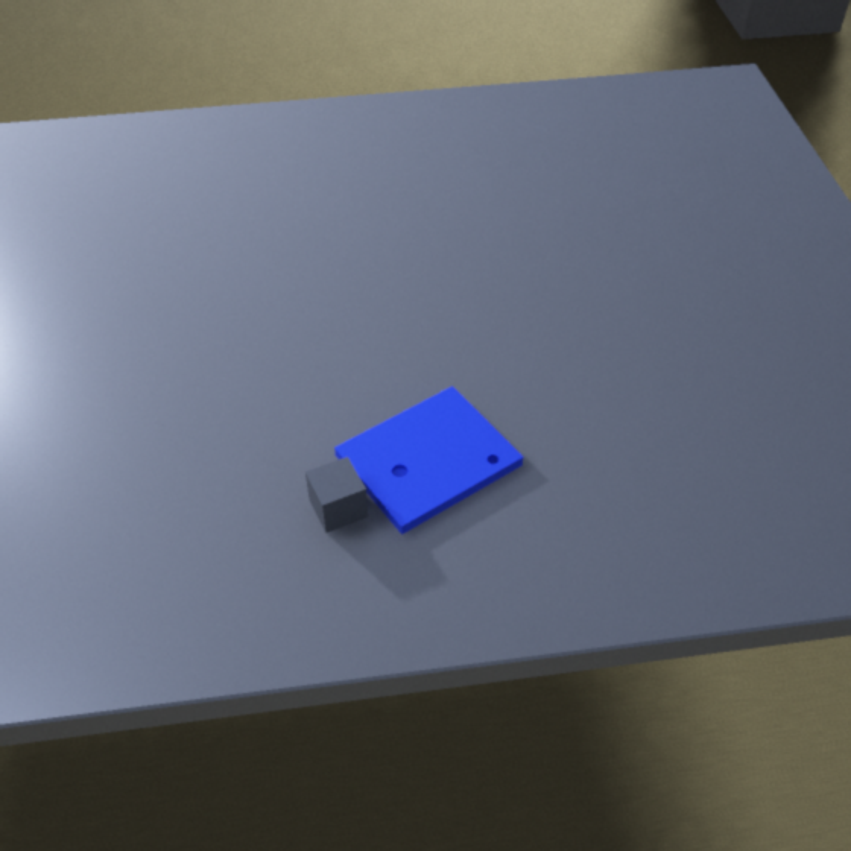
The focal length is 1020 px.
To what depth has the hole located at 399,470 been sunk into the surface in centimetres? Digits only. 0.5
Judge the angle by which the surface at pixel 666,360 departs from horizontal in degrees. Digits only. 0
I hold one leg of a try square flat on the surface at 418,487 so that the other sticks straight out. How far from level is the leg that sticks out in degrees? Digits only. 90
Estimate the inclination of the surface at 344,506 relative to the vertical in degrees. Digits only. 1
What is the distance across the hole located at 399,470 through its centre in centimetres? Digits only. 1.3
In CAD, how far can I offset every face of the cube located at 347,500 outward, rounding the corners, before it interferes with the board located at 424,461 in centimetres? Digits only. 0.6
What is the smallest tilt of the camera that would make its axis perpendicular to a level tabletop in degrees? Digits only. 41
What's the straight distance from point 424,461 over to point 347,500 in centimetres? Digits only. 8.2
